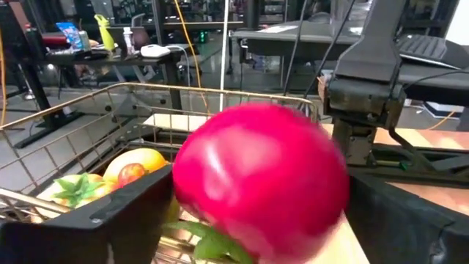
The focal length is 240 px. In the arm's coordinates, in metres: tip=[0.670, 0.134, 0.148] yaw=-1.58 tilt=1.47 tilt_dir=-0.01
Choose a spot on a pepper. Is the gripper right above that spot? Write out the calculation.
Pepper: at (260, 180)
Going straight down, the gripper lands at: (258, 175)
Gap right in the picture ≈ -0.002 m
Gap up in the picture ≈ -0.028 m
Picture right, in the arm's axes = (cos(yaw), sin(yaw)) = (cos(-1.58), sin(-1.58)) = (-0.009, -1.000)
Picture up, in the arm's axes = (-sin(yaw), cos(yaw)) = (1.000, -0.009)
Move = gap right × picture right + gap up × picture up = -0.002 × (-0.009, -1.000) + (-0.028) × (1.000, -0.009) = (-0.028, 0.002) m
Goal = tip + move = (0.670, 0.134) + (-0.028, 0.002) = (0.642, 0.136) m
Length of the move = √((-0.028)² + 0.002²) = 0.028 m
Lined up (within 0.02 m)? 0.028 ≥ 0.02, so no
